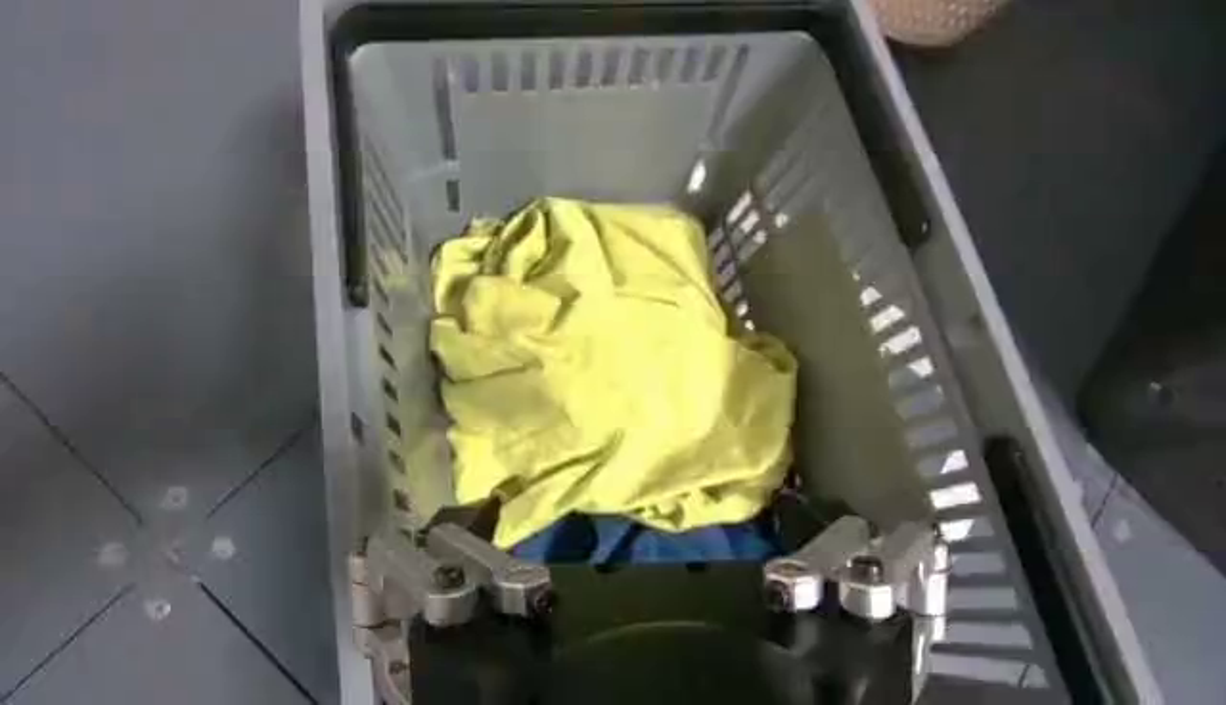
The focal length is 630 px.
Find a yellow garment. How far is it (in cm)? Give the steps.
Pixel: (619, 405)
Endpoints: (442, 381), (784, 348)
Span in the image = √((784 − 442)² + (381 − 348)²) = 344 px
Physical span ≈ 23.3 cm
Distance = focal length × physical span ÷ span in the image = 630 × 23.3 ÷ 344 = 42.7 cm
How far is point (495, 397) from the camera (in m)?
0.41
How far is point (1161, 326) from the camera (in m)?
0.54
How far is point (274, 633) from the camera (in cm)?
39.0
